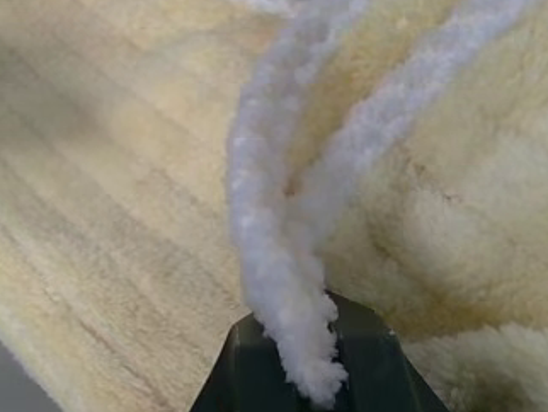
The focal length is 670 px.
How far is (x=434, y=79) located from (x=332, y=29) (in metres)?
0.021

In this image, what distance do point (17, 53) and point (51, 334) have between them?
10.0 cm

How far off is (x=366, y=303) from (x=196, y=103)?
71 mm

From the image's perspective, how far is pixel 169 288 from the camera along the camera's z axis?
0.119 metres

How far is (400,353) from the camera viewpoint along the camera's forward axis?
0.231 ft

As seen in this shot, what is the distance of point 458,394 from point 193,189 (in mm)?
66

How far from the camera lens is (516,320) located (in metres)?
0.091

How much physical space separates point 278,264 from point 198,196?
0.054m

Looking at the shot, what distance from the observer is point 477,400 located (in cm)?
8.6

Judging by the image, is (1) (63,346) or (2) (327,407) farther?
(1) (63,346)

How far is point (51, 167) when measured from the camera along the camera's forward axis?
6.29 inches

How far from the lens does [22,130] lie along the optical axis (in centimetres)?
17.2

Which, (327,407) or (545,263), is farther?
(545,263)

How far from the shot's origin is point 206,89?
5.86 inches

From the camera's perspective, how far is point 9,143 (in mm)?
171

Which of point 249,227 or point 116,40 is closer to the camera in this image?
point 249,227

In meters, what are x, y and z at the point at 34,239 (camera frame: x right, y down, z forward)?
(-0.053, 0.007, 0.145)

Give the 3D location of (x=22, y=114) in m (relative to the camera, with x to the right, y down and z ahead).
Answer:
(-0.066, -0.024, 0.176)

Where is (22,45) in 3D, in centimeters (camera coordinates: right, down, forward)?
(-7.3, -4.6, 19.4)

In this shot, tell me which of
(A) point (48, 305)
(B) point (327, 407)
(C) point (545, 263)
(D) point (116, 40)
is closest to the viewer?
(B) point (327, 407)

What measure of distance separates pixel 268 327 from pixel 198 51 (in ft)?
0.337

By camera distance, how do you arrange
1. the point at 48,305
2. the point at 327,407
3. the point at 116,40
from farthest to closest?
the point at 116,40
the point at 48,305
the point at 327,407

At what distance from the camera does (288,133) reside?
101mm
